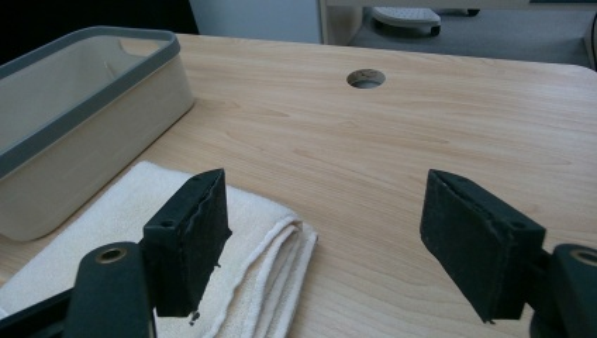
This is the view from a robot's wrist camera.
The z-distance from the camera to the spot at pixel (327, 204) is two hundred sixty-four millimetres.
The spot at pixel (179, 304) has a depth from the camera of seventy millimetres.
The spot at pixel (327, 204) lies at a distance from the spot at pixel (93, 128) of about two hundred twenty-nine millimetres.
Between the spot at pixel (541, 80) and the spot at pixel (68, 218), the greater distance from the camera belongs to the spot at pixel (541, 80).
